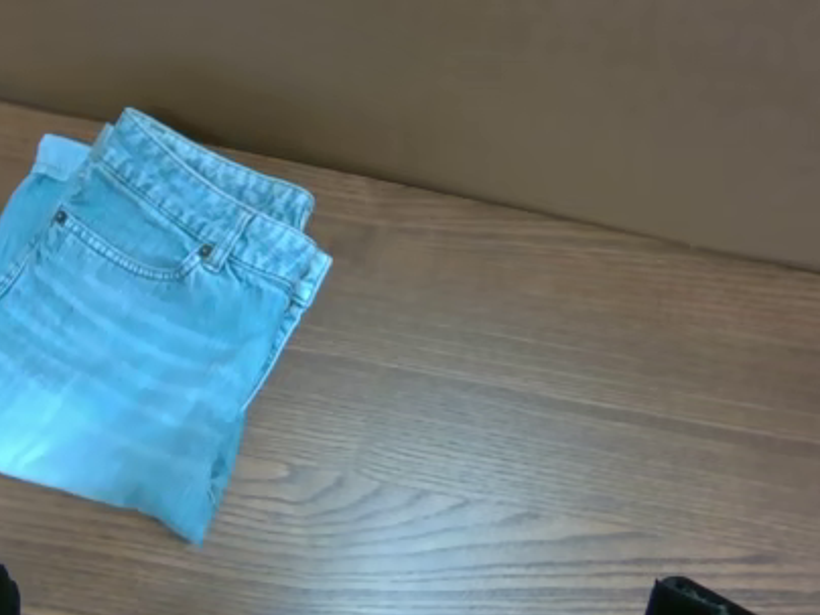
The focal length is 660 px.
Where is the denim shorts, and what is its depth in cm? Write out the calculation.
Pixel: (86, 372)
Opposite edges: (33, 482), (192, 144)
Size in pixels = sqrt((192 - 33)^2 + (482 - 144)^2) = 374 px
Physical size: about 26.2 cm
Distance = focal length * physical size / size in pixels = 660 * 26.2 / 374 = 46.2 cm
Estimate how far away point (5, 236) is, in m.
0.490
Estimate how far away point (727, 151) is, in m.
0.448
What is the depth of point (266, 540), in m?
0.459
